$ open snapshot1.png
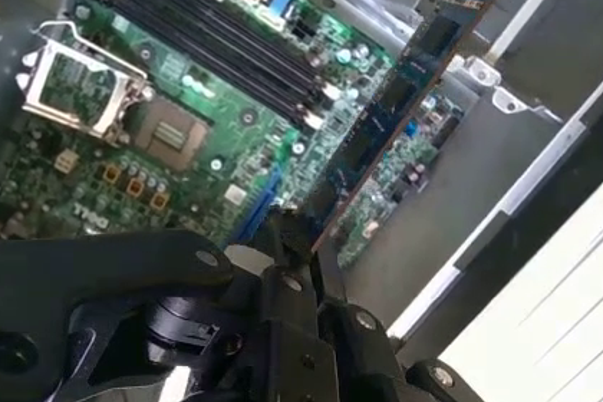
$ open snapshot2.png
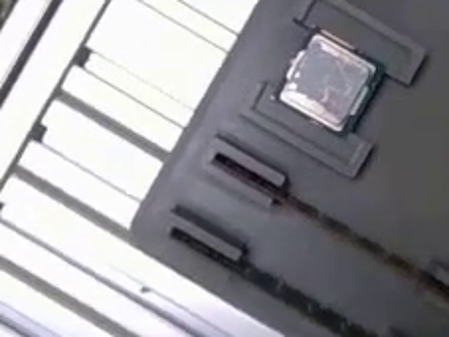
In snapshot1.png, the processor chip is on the left.
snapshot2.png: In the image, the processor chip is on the right.
